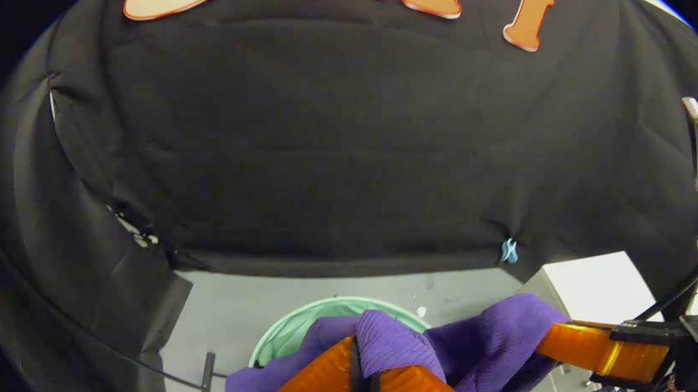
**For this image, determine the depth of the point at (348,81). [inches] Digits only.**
23.5

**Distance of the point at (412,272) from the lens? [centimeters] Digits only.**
117.1

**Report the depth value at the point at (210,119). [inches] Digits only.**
23.6

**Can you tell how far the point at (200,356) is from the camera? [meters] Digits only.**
0.675

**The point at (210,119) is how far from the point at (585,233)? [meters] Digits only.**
1.954

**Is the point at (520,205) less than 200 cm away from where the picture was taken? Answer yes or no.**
Yes.

